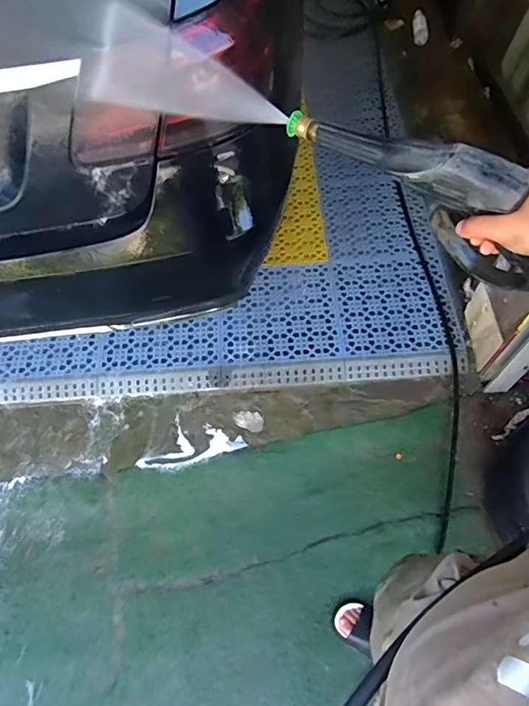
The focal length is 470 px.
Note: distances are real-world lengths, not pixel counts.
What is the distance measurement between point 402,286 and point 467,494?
0.73 metres

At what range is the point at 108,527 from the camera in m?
1.41

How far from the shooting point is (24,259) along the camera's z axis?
0.96m

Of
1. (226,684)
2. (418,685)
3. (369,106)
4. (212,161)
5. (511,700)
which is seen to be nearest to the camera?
(511,700)

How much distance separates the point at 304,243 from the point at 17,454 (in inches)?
48.87

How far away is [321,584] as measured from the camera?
1.30 m

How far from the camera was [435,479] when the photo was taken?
1392 mm

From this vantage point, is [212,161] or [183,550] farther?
[183,550]

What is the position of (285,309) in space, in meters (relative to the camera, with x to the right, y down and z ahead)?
(0.074, -0.151, 1.690)

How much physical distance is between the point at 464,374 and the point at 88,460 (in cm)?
122.4

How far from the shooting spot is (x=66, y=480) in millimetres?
1452

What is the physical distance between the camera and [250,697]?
1.20 metres

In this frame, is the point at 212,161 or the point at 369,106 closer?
the point at 212,161

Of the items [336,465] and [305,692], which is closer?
[305,692]

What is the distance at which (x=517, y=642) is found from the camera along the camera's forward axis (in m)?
0.27

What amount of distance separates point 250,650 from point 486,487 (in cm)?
81.4

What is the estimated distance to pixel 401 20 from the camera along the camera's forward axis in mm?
2356

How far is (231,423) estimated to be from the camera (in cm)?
153.3

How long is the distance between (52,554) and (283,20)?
1563mm

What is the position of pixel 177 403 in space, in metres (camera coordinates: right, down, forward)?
(-0.288, 0.168, 1.562)

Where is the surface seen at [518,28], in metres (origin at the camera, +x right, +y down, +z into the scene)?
(0.947, -1.204, 1.812)

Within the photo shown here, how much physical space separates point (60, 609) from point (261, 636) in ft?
1.87

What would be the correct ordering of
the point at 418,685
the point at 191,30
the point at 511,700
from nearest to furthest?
the point at 511,700 < the point at 418,685 < the point at 191,30
